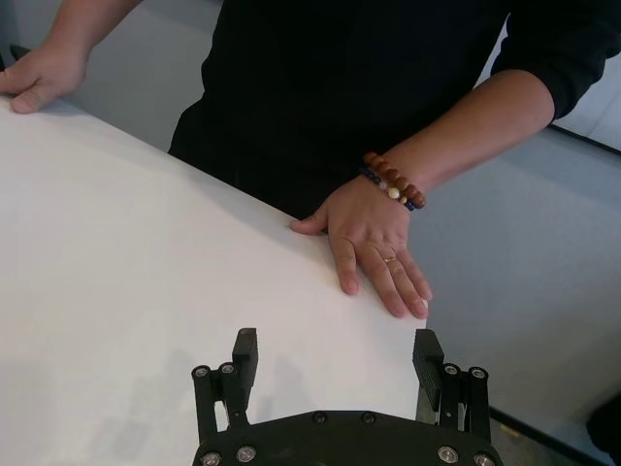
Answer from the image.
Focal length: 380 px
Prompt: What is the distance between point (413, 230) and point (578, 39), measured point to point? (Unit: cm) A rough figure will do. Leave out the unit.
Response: 89

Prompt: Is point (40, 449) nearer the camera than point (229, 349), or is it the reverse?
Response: point (40, 449)

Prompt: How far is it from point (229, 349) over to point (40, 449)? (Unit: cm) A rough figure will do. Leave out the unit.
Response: 11

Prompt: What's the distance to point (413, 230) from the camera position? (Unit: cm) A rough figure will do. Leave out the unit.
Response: 128

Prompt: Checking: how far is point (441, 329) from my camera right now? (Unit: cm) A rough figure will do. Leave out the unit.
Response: 140

